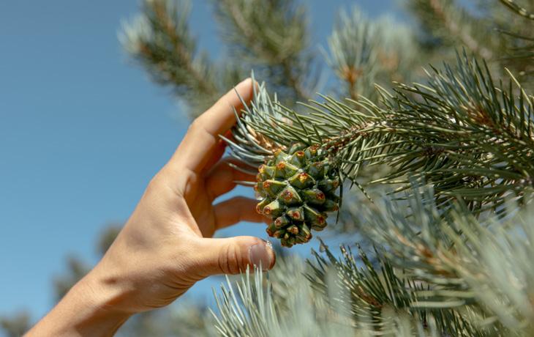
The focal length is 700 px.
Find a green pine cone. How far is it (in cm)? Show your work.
Position in the image: (297, 193)
Opposite edges: (286, 246), (307, 146)
Size in the image = sqrt((307 - 286)^2 + (246 - 146)^2) = 102 px
Physical size: about 6.3 cm
Distance from the camera = focal length * physical size / size in the image = 700 * 6.3 / 102 = 43.2 cm
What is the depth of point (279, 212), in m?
0.436
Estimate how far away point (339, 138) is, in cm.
44.5
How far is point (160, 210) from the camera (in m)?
0.583
